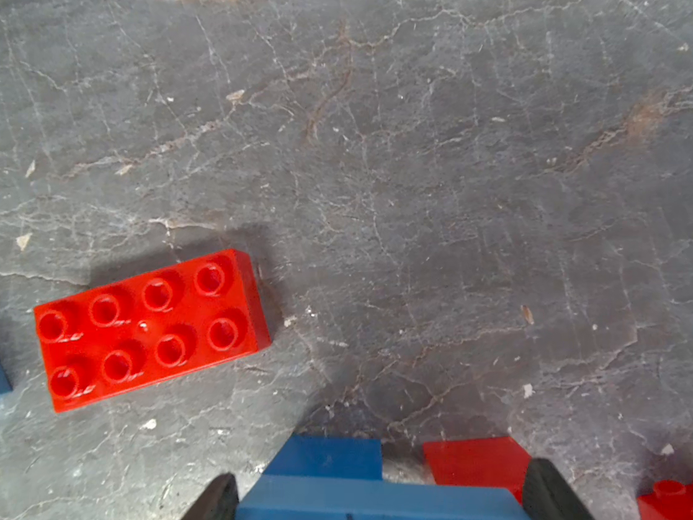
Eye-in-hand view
distance from camera to pixel column 41, row 394? Roughly is fine. -> Maybe 152 millimeters.
i need the depth for pixel column 213, row 242
Roughly is fine. -> I'd say 154 millimeters.
Tell me if pixel column 641, row 344 is nearer to the camera than 300 millimeters. -> yes
